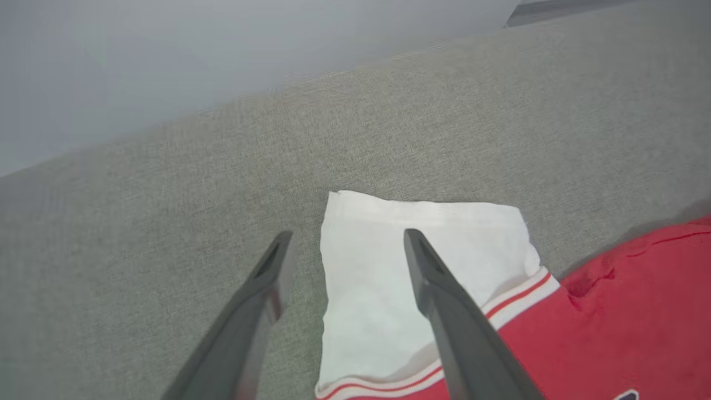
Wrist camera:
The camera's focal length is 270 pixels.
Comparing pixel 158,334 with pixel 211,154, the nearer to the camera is pixel 158,334.
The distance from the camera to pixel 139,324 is 184 mm.
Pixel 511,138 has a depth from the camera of 239 mm.
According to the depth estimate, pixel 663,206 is 224 mm from the camera.
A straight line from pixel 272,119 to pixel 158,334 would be 181 mm long.
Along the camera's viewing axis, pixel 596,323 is 186 mm out.
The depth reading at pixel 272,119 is 238 mm.
